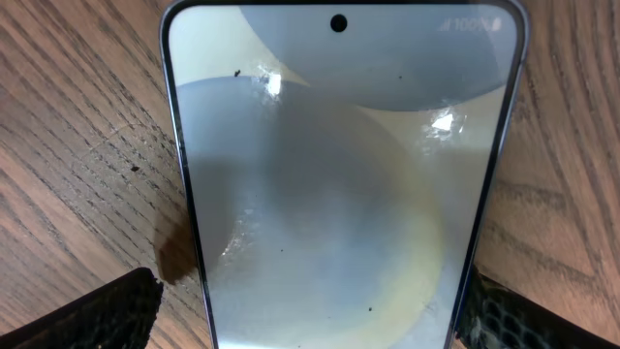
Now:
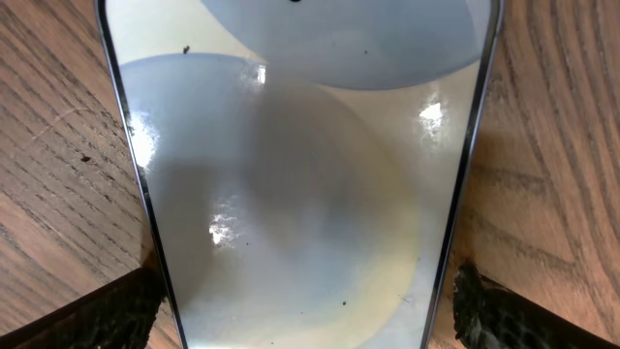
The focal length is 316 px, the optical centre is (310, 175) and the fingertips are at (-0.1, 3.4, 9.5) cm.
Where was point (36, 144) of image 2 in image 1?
[91, 155]
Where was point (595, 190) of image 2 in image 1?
[614, 206]
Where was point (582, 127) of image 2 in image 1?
[601, 146]
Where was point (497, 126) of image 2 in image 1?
[519, 144]
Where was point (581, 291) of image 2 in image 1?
[601, 304]
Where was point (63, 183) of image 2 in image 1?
[113, 191]
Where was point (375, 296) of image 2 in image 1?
[401, 302]
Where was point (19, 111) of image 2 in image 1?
[80, 124]
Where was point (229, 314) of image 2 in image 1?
[256, 316]
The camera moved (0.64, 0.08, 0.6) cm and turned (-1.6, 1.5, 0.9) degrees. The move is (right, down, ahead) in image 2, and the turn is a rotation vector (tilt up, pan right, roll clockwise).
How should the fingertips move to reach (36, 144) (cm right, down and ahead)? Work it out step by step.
Same point in image 1: (91, 155)
Lens distortion: small
Corrected for the turn = (91, 155) rotated by (1.6, -1.5, -0.9) degrees = (78, 149)
Shift in x = 78 - 36 = 42 px
Pixels from centre = 78 - 310 = -232 px
Depth = (focal length * move right - pixels from centre * move ahead) / shift = (316 * 0.64 - (-232) * 0.6) / 42 = (202.24 - (-139.2)) / 42 = 341.44 / 42 = 8.1 cm
Right of the camera ≈ -7.2 cm
Down from the camera ≈ -0.8 cm
From the fingertips = (right, down, depth) - fingertips = (-7.2, -0.8, 8.1) - (-0.1, 3.4, 9.5) = (-7.1, -4.2, -1.4) cm
Between the fingers? no
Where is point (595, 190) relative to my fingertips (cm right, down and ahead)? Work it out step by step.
Same point in image 1: (614, 206)
Lens distortion: small
Corrected for the turn = (614, 206) rotated by (1.6, -1.5, -0.9) degrees = (598, 192)
Shift in x = 598 - 595 = 3 px, too small to triangulate
Estimated depth ≈ 8.3 cm
Right of the camera = (x - centre x) * depth / focal length = (595 - 310) * 8.3 / 316 = 7.5 cm
Down from the camera = (y - centre y) * depth / focal length = (190 - 175) * 8.3 / 316 = 0.4 cm
From the fingertips = (right, down, depth) - fingertips = (7.5, 0.4, 8.3) - (-0.1, 3.4, 9.5) = (7.6, -3.0, -1.2) cm
Between the fingers? no
